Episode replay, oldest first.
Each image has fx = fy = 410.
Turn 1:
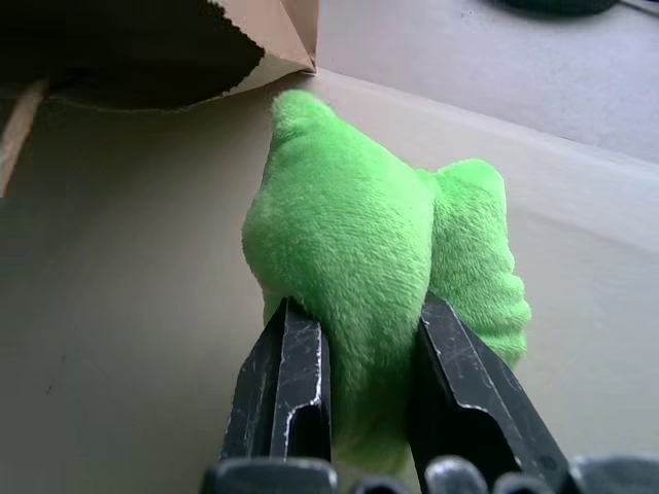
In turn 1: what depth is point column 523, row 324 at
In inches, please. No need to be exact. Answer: Point column 523, row 324 sits 4 inches from the camera.
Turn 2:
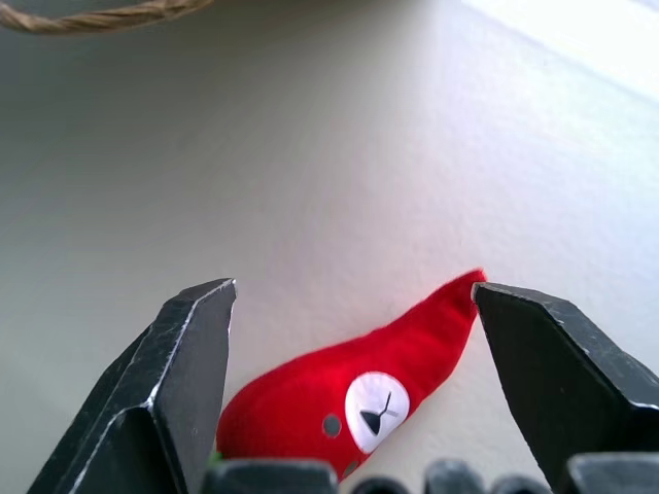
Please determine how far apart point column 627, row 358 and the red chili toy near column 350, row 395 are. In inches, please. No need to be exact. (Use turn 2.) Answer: Taking depth into account, point column 627, row 358 and the red chili toy near column 350, row 395 are 4 inches apart.
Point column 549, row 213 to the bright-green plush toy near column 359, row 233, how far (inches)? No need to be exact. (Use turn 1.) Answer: The vector from point column 549, row 213 to the bright-green plush toy near column 359, row 233 has a length of 5 inches.
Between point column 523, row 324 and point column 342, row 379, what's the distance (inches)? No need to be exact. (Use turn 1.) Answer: The distance separating point column 523, row 324 and point column 342, row 379 is roughly 2 inches.
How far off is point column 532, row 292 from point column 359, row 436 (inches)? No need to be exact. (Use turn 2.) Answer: A straight line from point column 359, row 436 to point column 532, row 292 would be 3 inches long.
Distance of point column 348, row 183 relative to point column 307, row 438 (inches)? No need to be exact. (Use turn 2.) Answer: The segment joining point column 307, row 438 and point column 348, row 183 has a length of 5 inches.
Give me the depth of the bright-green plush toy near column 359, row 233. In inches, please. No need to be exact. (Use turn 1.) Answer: From where the picture was taken, the bright-green plush toy near column 359, row 233 is about 3 inches away.
